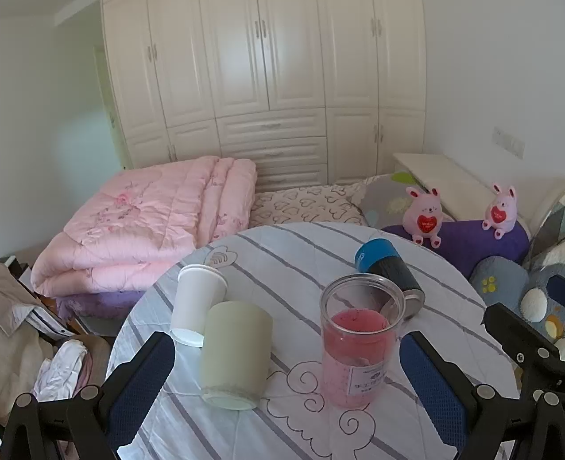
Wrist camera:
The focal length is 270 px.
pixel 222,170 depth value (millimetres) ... 1419
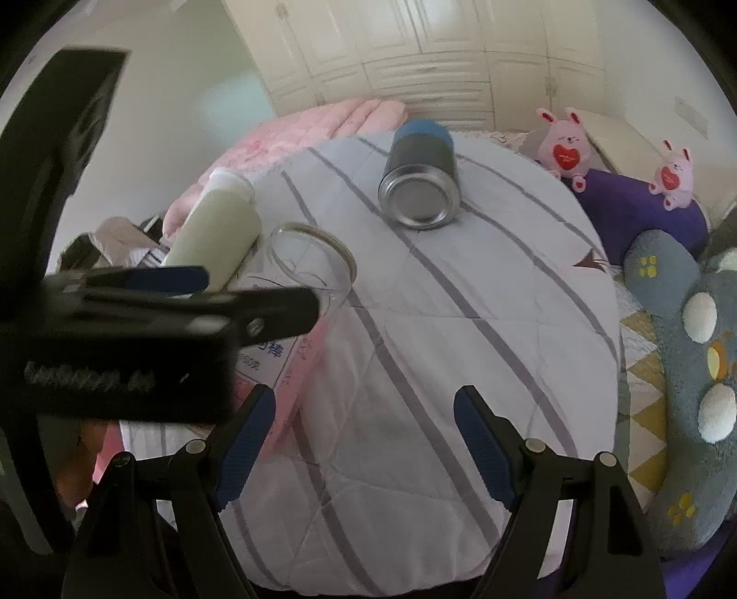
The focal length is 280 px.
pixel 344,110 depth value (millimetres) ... 1105
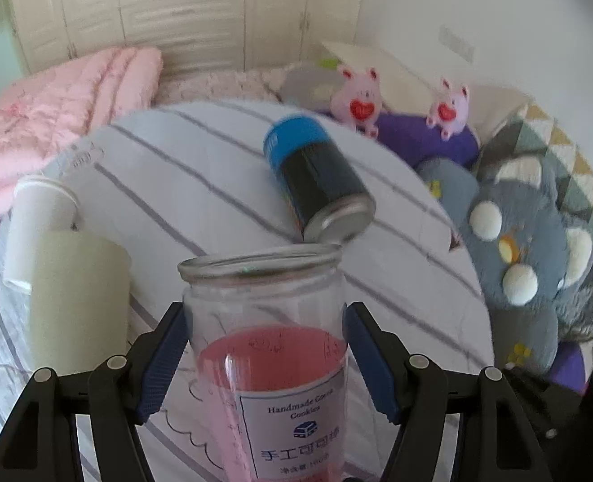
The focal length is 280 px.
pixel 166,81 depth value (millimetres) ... 1230
